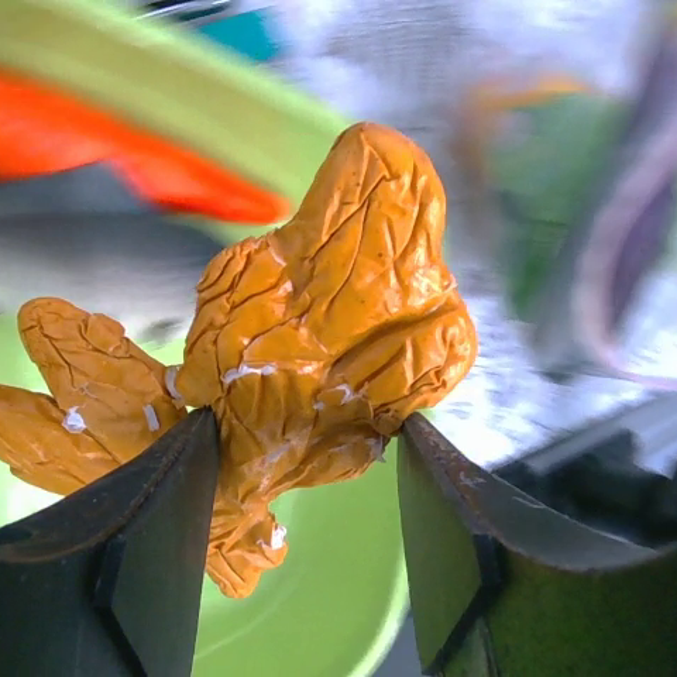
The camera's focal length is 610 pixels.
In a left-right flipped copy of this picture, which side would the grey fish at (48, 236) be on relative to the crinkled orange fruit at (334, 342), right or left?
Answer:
Right.
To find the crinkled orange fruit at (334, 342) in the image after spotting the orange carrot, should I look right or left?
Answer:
Right.
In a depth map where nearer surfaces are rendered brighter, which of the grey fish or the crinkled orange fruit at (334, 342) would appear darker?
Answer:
The grey fish.
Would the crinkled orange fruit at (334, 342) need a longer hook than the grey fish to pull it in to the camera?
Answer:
No.
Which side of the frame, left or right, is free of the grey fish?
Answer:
Right.
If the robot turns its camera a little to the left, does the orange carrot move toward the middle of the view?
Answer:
Yes.
